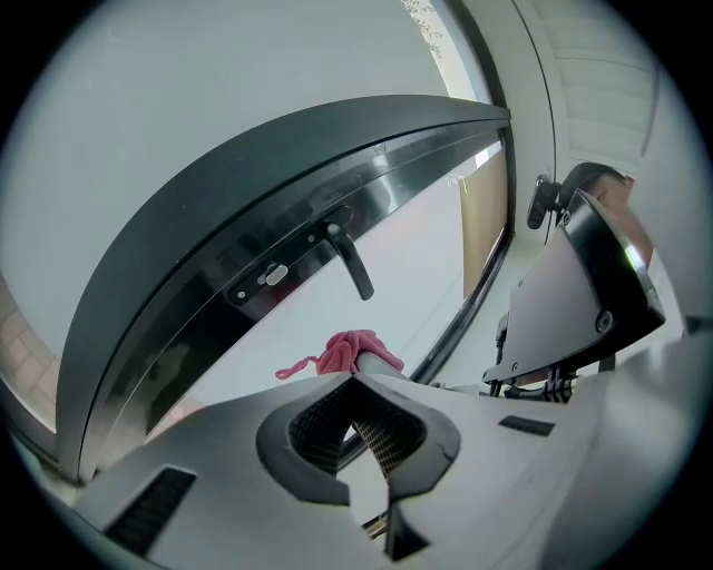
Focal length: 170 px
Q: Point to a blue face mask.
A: I don't see any blue face mask in this image.
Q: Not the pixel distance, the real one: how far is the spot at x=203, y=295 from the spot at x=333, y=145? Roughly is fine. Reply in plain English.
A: The distance from the spot at x=203, y=295 to the spot at x=333, y=145 is 22 cm.
